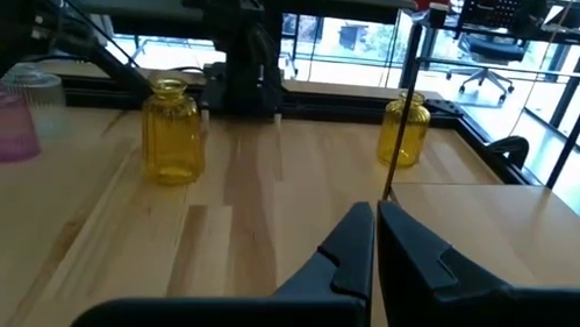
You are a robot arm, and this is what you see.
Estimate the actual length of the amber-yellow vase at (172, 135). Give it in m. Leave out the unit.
0.115
